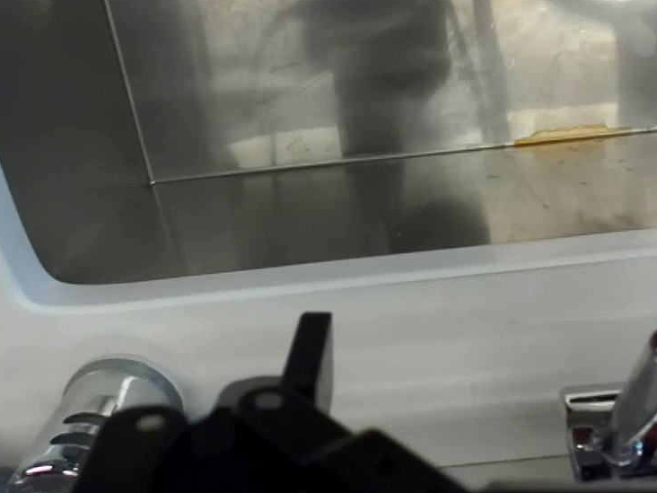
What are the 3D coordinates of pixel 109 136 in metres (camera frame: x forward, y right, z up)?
(0.383, -0.122, 0.061)

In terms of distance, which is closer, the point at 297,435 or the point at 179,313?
the point at 297,435

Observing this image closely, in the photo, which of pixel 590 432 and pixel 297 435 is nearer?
pixel 297 435

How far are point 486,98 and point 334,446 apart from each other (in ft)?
1.071

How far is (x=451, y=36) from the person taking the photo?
0.376 metres

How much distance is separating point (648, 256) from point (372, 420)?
0.407 feet

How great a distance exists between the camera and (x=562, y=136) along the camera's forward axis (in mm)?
391

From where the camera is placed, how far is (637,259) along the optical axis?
23.3cm

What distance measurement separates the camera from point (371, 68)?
15.09 inches

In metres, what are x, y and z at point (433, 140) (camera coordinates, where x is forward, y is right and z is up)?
(0.396, 0.064, 0.064)

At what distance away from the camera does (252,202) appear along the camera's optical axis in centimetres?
36.4

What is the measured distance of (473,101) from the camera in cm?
38.7

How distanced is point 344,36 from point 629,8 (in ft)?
0.535

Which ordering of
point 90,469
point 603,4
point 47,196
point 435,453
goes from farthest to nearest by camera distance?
point 603,4 → point 47,196 → point 435,453 → point 90,469

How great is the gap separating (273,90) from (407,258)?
0.180 meters

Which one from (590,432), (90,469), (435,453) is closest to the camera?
(90,469)

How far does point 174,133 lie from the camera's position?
0.401 m

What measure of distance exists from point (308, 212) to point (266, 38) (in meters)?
0.111

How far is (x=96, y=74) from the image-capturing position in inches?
14.75

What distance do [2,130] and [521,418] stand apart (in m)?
0.229

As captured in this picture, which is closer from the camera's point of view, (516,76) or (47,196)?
(47,196)

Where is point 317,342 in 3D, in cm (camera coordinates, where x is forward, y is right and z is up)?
(13.9, -0.2, -2.0)

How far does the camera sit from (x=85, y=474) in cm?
9.8
